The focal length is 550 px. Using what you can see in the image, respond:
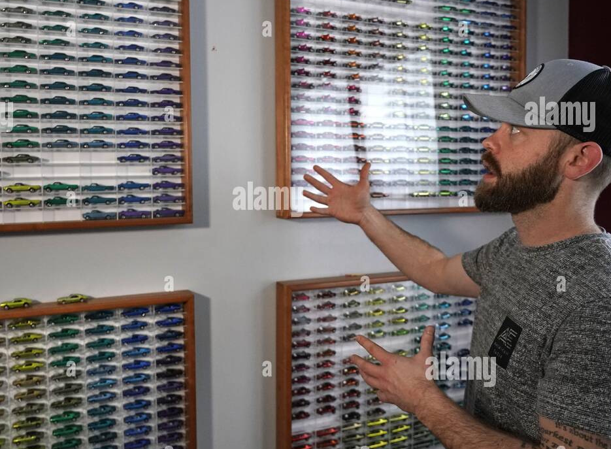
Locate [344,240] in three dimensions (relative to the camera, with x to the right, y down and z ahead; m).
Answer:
(0.12, 0.05, 1.80)

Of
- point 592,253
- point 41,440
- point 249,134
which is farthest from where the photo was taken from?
point 249,134

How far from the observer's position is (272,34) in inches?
65.0

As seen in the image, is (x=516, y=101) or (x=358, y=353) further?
(x=358, y=353)

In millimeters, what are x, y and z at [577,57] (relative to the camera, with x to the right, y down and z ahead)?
(1023, -632, 2151)

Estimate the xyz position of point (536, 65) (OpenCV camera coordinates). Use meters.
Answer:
(0.86, -0.59, 2.11)

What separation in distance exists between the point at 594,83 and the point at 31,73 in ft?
4.25

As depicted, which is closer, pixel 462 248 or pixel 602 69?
pixel 602 69

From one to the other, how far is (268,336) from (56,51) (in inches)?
39.5

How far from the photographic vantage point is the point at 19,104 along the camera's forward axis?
1362 millimetres

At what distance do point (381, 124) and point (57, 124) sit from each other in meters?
0.98

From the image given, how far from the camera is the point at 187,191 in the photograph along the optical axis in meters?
1.51

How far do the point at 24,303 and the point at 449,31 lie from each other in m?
1.58

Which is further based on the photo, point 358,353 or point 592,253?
point 358,353

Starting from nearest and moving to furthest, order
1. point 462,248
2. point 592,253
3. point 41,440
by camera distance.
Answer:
point 592,253
point 41,440
point 462,248

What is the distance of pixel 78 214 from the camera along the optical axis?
1426mm

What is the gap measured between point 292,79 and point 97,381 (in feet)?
3.35

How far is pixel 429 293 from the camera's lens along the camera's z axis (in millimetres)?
1900

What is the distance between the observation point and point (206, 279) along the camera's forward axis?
160 cm

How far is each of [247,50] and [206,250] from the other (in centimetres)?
61

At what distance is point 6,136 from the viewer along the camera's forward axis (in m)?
1.35

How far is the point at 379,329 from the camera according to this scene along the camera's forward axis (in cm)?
182

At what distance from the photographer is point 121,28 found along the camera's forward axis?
4.77 ft
